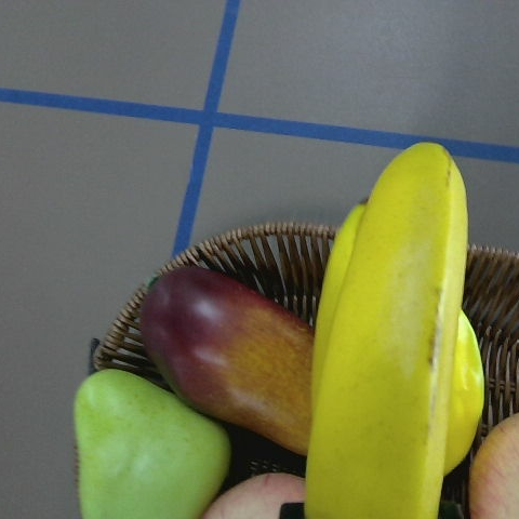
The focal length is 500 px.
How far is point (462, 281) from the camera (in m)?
0.158
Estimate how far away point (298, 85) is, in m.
0.332
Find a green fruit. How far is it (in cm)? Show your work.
Location: (152, 456)
Edges: (77, 444), (228, 444)
Size in pixels = 228 - 77 = 151 px
Actual size ≈ 7.3 cm
Depth = focal length · actual size / size in pixels = 500 · 7.3 / 151 = 24.2 cm
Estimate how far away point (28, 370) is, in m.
0.327
